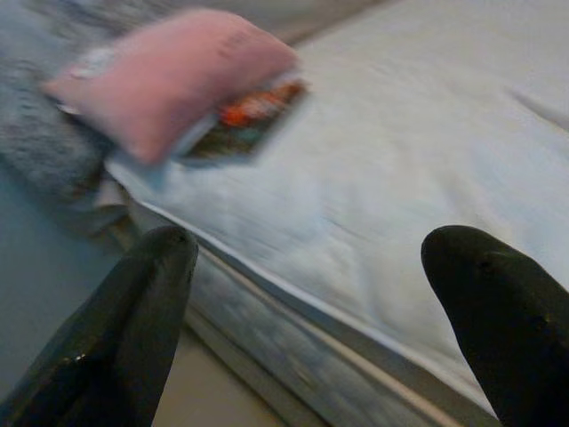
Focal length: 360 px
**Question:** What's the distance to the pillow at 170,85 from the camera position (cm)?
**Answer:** approx. 57.5 centimetres

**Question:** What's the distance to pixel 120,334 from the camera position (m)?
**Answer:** approx. 0.061 metres

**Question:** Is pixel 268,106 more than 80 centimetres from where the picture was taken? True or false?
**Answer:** false

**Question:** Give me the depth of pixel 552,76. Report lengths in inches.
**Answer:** approx. 16.9 inches

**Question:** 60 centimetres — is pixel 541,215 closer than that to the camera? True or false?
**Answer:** true

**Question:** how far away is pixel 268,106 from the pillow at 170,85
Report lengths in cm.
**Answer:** approx. 15.9 centimetres

